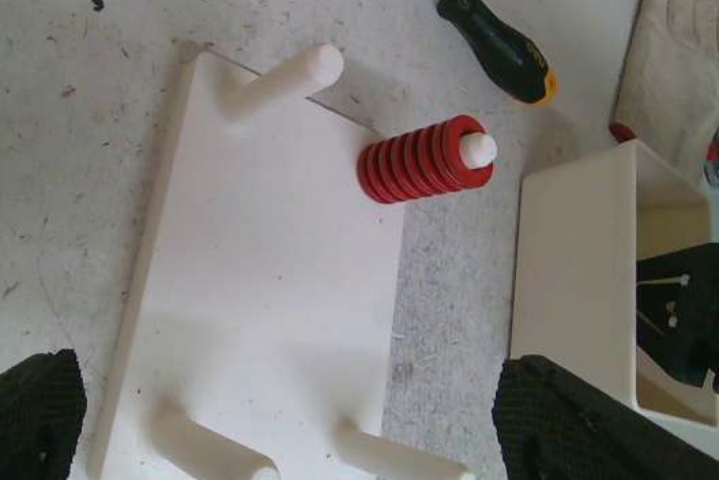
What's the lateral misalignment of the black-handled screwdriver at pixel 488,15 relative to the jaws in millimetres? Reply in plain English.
Compared with the fingertips, the black-handled screwdriver at pixel 488,15 sits off to the side by 114 mm right.
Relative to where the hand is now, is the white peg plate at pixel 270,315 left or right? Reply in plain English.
To grasp the white peg plate at pixel 270,315, the jaws have to slide left.
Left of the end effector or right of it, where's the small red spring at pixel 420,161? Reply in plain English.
Measured against the claw, the small red spring at pixel 420,161 lies right.
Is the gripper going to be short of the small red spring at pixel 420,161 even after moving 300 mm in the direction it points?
No.
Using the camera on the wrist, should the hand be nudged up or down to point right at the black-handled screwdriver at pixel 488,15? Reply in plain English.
Per the wrist feed, pointing the jaws at the black-handled screwdriver at pixel 488,15 needs a move up.
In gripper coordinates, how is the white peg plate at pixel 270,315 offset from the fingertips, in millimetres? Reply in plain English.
The TCP reaches the white peg plate at pixel 270,315 after a tool-frame translation of 10 mm left, 58 mm down and 95 mm forward.
